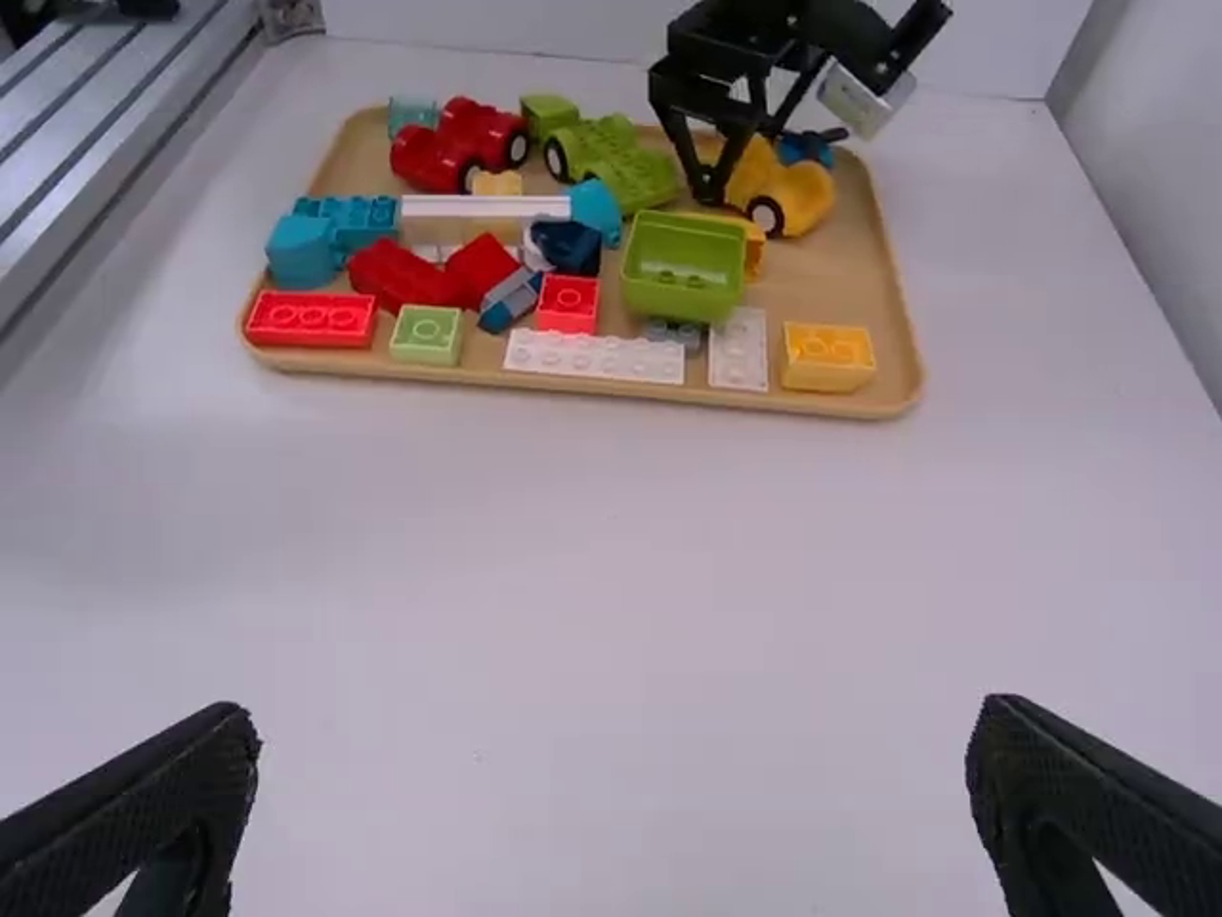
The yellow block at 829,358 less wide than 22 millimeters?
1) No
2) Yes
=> 1)
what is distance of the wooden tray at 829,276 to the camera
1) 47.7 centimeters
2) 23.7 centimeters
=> 1)
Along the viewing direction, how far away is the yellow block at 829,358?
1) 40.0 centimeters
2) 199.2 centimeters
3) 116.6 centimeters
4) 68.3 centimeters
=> 1)
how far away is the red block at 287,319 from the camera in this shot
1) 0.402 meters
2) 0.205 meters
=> 1)
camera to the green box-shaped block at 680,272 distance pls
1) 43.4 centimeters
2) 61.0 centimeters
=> 1)
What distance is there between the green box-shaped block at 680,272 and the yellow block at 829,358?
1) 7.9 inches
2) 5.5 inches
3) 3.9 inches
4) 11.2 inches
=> 3)
